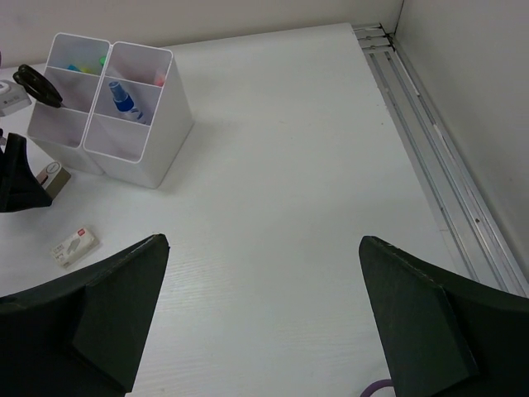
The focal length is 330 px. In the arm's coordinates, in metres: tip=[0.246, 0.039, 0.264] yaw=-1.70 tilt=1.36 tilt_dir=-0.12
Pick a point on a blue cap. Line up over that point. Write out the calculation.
Blue cap: pixel (124, 102)
Going straight down, the gripper lands at: (276, 323)
Gap right in the picture ≈ -0.194 m
Gap up in the picture ≈ 0.263 m
Picture right, in the arm's axes = (cos(yaw), sin(yaw)) = (cos(-1.70), sin(-1.70)) = (-0.129, -0.992)
Picture up, in the arm's axes = (-sin(yaw), cos(yaw)) = (0.992, -0.129)
Move = gap right · picture right + gap up · picture up = -0.194 · (-0.129, -0.992) + 0.263 · (0.992, -0.129) = (0.286, 0.159) m
New position = tip + move = (0.246, 0.039) + (0.286, 0.159) = (0.532, 0.198) m
Length of the move = √(0.286² + 0.159²) = 0.327 m
Lined up already (within 0.02 m)? 0.327 ≥ 0.02, so no
